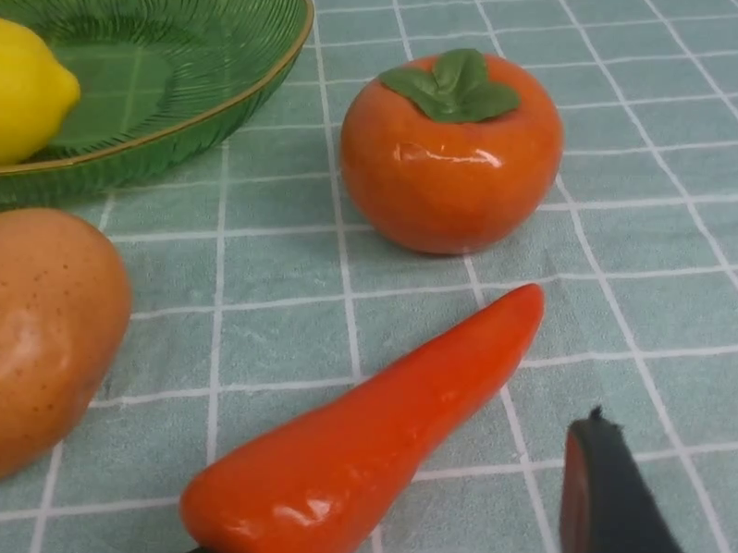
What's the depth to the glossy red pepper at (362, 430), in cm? 23.4 cm
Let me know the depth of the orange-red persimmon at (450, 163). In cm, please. 28.7 cm
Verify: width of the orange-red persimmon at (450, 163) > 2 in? Yes
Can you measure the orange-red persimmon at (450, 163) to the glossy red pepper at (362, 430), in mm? 102 mm
